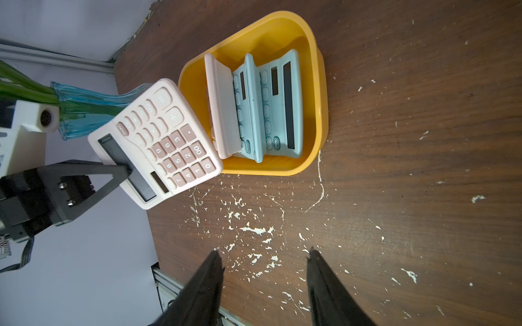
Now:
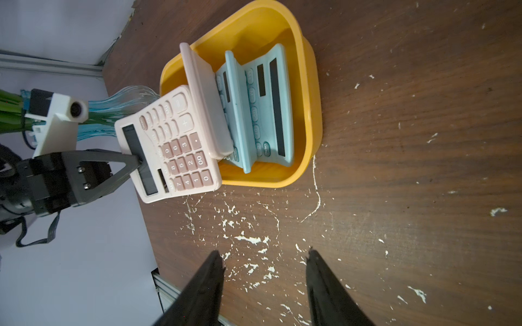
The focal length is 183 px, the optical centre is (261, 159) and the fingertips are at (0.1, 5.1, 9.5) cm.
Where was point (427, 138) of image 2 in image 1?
[419, 135]
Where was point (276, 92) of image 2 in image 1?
[289, 92]
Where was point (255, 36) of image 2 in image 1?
[271, 42]
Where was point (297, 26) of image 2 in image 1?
[312, 35]
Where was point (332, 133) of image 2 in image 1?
[337, 130]
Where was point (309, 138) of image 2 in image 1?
[318, 133]
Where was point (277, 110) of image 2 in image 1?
[289, 108]
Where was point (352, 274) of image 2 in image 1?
[351, 259]
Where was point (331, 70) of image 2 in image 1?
[337, 74]
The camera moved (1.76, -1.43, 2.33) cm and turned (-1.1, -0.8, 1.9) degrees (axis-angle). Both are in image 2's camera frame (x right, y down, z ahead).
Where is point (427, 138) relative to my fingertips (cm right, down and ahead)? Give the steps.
In image 1: (419, 135)
Lens distortion: small
Without the rotation = (419, 135) rotated by (1.1, 0.8, -1.9) degrees = (423, 126)
Parallax in y = 126 - 138 = -12 px
Pixels from centre = 126 - 159 = -33 px
Depth = (focal length * move down - pixels from centre * move ahead) / parallax = (183 * (-1.43) - (-33) * 2.33) / (-12) = (-261.69 - (-76.89)) / (-12) = -184.8 / (-12) = 15.4 cm
Right of the camera: about 14.0 cm
Down from the camera: about -1.6 cm
From the fingertips = (right, down, depth) - fingertips = (14.0, -1.6, 15.4) - (0.1, 5.1, 9.5) = (13.9, -6.7, 5.9) cm
If I closed now, would that point be between the fingertips? no
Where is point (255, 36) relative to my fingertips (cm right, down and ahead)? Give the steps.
In image 1: (271, 42)
Lens distortion: small
Without the rotation = (271, 42) rotated by (1.1, 0.8, -1.9) degrees = (270, 37)
Parallax in x = 270 - 255 = 15 px
Pixels from centre = 270 - 261 = 9 px
Depth = (focal length * move right - pixels from centre * move ahead) / parallax = (183 * 1.76 - 9 * 2.33) / 15 = (322.08 - 20.97) / 15 = 301.11 / 15 = 20.1 cm
Right of the camera: about -0.7 cm
Down from the camera: about -12.5 cm
From the fingertips = (right, down, depth) - fingertips = (-0.7, -12.5, 20.1) - (0.1, 5.1, 9.5) = (-0.8, -17.6, 10.6) cm
If I closed now, would that point be between the fingertips? no
